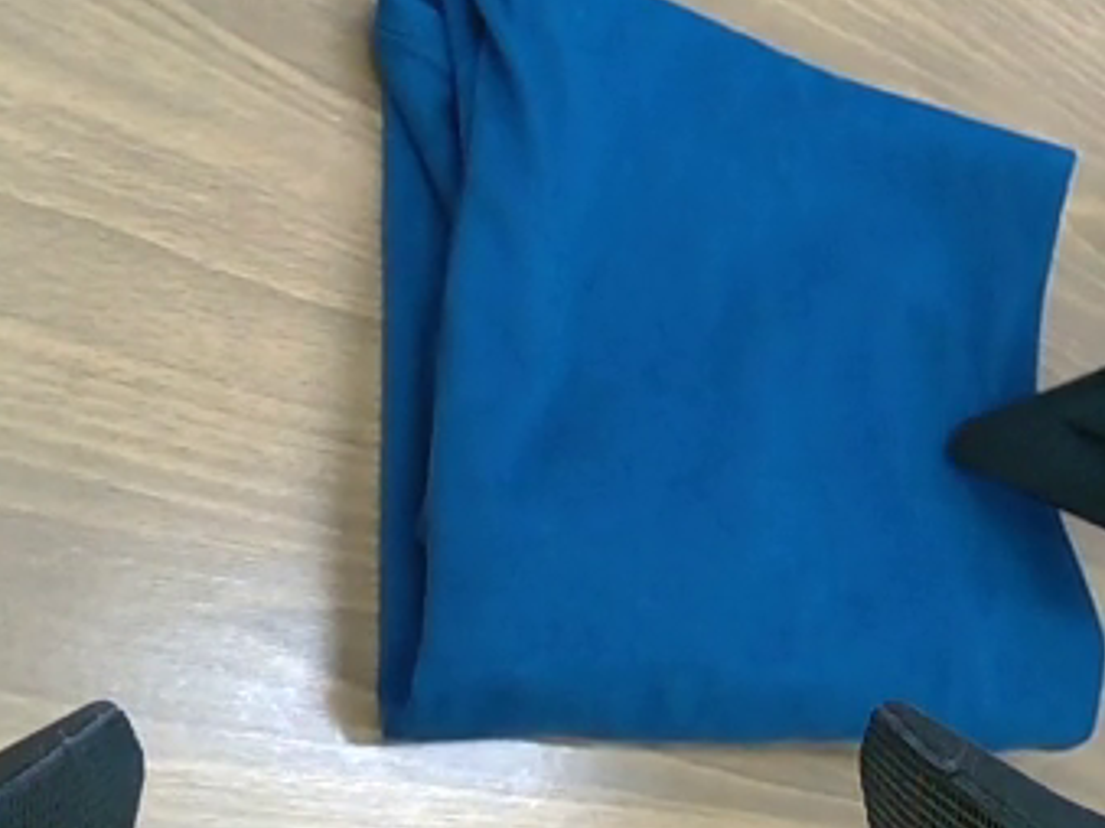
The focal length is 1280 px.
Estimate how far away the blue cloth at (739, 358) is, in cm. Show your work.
Actual size ≈ 20.5 cm
Endpoints: (738, 32), (741, 737)
Size in the image = √((741 - 738)² + (737 - 32)²) = 705 px
Distance from the camera = focal length × actual size / size in the image = 1280 × 20.5 / 705 = 37.2 cm
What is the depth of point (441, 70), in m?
0.316
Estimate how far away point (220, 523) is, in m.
0.285
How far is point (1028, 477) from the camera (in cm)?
36.9
